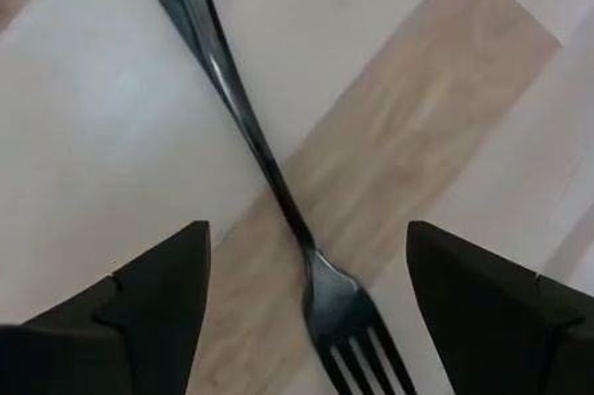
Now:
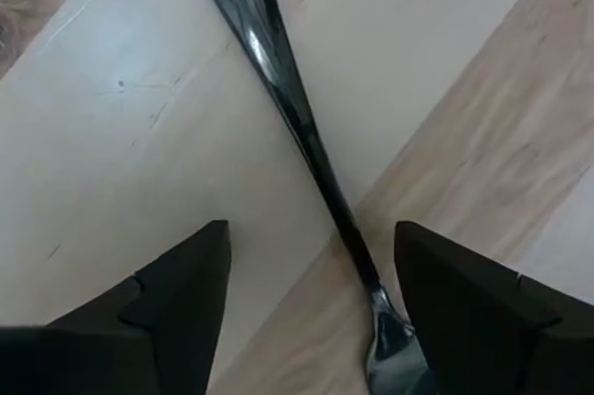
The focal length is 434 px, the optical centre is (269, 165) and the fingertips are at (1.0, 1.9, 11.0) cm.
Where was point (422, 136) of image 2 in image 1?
[330, 120]
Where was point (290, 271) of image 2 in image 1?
[224, 222]
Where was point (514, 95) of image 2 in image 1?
[408, 89]
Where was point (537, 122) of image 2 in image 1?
[428, 112]
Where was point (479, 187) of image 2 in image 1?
[379, 166]
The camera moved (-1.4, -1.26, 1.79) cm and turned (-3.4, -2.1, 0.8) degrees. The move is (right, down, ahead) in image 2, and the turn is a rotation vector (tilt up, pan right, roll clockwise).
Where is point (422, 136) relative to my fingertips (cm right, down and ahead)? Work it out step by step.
Same point in image 1: (330, 120)
Lens distortion: small
Without the rotation = (330, 120) rotated by (3.4, 2.1, -0.8) degrees = (346, 92)
Parallax in x = 346 - 422 = -76 px
Pixels from centre = 346 - 269 = 77 px
Depth = (focal length * move right - pixels from centre * move ahead) / parallax = (434 * (-1.4) - 77 * 1.79) / (-76) = (-607.6 - 137.83) / (-76) = -745.43 / (-76) = 9.8 cm
Right of the camera = (x - centre x) * depth / focal length = (422 - 269) * 9.8 / 434 = 3.5 cm
Down from the camera = (y - centre y) * depth / focal length = (136 - 165) * 9.8 / 434 = -0.7 cm
Offset = (right, down, depth) - fingertips = (3.5, -0.7, 9.8) - (1.0, 1.9, 11.0) = (2.5, -2.6, -1.2) cm
Between the fingers? no
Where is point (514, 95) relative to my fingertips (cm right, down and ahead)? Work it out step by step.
Same point in image 1: (408, 89)
Lens distortion: small
Without the rotation = (408, 89) rotated by (3.4, 2.1, -0.8) degrees = (426, 59)
Parallax in x = 426 - 514 = -88 px
Pixels from centre = 426 - 269 = 157 px
Depth = (focal length * move right - pixels from centre * move ahead) / parallax = (434 * (-1.4) - 157 * 1.79) / (-88) = (-607.6 - 281.03) / (-88) = -888.63 / (-88) = 10.1 cm
Right of the camera = (x - centre x) * depth / focal length = (514 - 269) * 10.1 / 434 = 5.7 cm
Down from the camera = (y - centre y) * depth / focal length = (95 - 165) * 10.1 / 434 = -1.6 cm
Offset = (right, down, depth) - fingertips = (5.7, -1.6, 10.1) - (1.0, 1.9, 11.0) = (4.7, -3.5, -0.9) cm
Between the fingers? no
